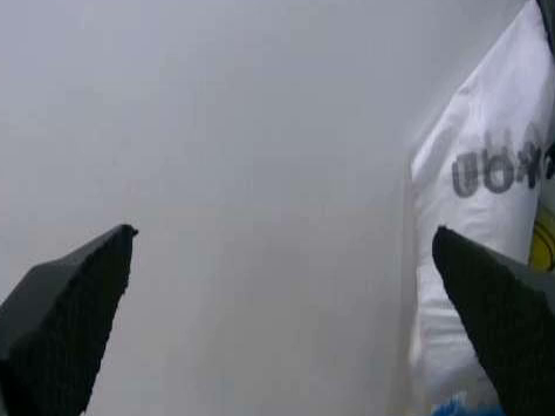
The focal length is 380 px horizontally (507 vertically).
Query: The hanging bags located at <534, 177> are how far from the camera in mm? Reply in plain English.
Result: 389 millimetres or so.
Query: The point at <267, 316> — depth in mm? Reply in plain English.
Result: Its depth is about 459 millimetres.
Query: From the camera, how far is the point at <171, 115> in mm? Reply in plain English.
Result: Its depth is about 415 millimetres.
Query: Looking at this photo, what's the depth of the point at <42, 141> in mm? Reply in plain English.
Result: The point at <42, 141> sits about 411 millimetres away.
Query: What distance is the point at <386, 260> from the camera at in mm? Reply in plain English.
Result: About 456 millimetres.
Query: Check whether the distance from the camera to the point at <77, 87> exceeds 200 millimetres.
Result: yes
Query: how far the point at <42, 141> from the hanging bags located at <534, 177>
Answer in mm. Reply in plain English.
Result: ~516 millimetres
